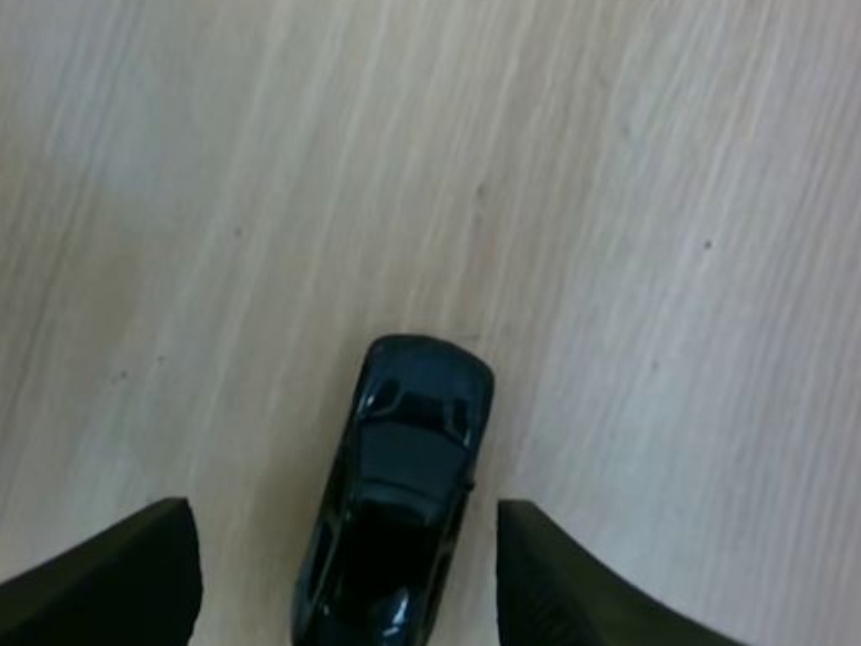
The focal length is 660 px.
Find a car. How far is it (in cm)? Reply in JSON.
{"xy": [385, 536], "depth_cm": 12.2}
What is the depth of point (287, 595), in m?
0.141
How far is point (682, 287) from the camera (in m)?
0.147
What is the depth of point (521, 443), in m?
0.144
